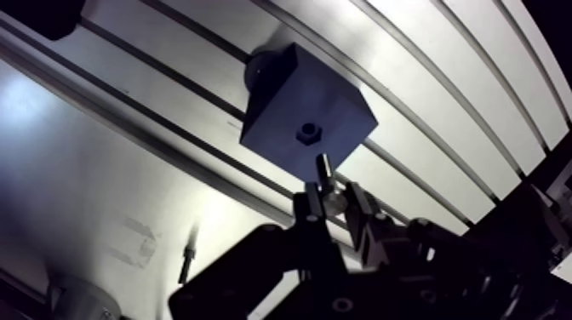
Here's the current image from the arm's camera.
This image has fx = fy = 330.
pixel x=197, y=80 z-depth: 0.285 m.
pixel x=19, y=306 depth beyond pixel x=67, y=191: 0.181 m.
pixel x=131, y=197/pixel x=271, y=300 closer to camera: Pixel x=131, y=197.
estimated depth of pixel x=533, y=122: 0.301 m.
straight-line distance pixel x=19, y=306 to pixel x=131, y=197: 0.548 m.
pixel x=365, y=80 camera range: 0.288 m.
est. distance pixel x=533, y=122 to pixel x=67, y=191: 0.580 m.
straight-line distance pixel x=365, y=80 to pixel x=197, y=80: 0.155 m.
